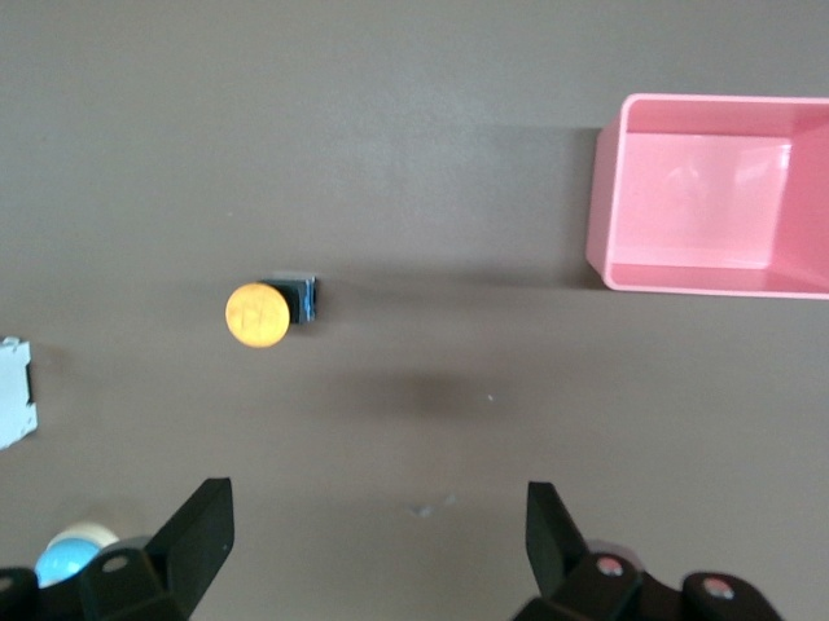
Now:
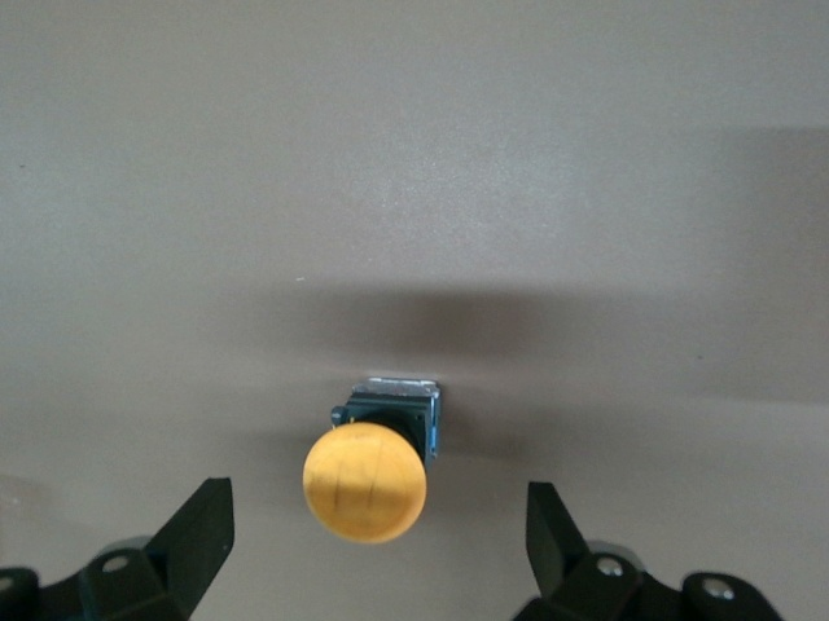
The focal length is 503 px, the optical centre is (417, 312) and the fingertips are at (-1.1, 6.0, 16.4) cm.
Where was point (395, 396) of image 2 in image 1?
[286, 281]
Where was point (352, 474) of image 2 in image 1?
[250, 308]
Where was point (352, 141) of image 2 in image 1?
[260, 129]
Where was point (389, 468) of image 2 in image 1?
[268, 306]
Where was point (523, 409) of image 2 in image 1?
[367, 293]
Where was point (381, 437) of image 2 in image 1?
[264, 290]
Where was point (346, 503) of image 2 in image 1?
[247, 325]
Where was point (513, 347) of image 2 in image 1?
[358, 256]
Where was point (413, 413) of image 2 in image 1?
[293, 286]
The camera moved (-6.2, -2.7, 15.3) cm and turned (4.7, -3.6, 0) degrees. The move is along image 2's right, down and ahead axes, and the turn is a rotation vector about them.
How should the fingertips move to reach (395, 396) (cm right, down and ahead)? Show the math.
In image 1: (286, 281)
Lens distortion: small
With the camera's turn undone = (286, 281) rotated by (-4.7, 3.6, 0) degrees = (319, 322)
Parallax in x = 319 - 395 = -76 px
Pixels from centre = 319 - 417 = -98 px
Depth = (focal length * move right - pixels from centre * move ahead) / parallax = (503 * (-6.2) - (-98) * 15.3) / (-76) = (-3118.6 - (-1499.4)) / (-76) = -1619.2 / (-76) = 21.3 cm
Right of the camera = (x - centre x) * depth / focal length = (395 - 417) * 21.3 / 503 = -0.9 cm
Down from the camera = (y - centre y) * depth / focal length = (396 - 312) * 21.3 / 503 = 3.6 cm
From the fingertips = (right, down, depth) - fingertips = (-0.9, 3.6, 21.3) - (-1.1, 6.0, 16.4) = (0.2, -2.4, 4.9) cm
Between the fingers? no
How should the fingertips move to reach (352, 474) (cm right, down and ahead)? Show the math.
In image 1: (250, 308)
Lens distortion: small
With the camera's turn undone = (250, 308) rotated by (-4.7, 3.6, 0) degrees = (284, 349)
Parallax in y = 349 - 474 = -125 px
Pixels from centre = 349 - 312 = 37 px
Depth = (focal length * move down - pixels from centre * move ahead) / parallax = (503 * (-2.7) - 37 * 15.3) / (-125) = (-1358.1 - 566.1) / (-125) = -1924.2 / (-125) = 15.4 cm
Right of the camera = (x - centre x) * depth / focal length = (352 - 417) * 15.4 / 503 = -2.0 cm
Down from the camera = (y - centre y) * depth / focal length = (474 - 312) * 15.4 / 503 = 5.0 cm
From the fingertips = (right, down, depth) - fingertips = (-2.0, 5.0, 15.4) - (-1.1, 6.0, 16.4) = (-0.9, -1.0, -1.0) cm
Between the fingers? maybe
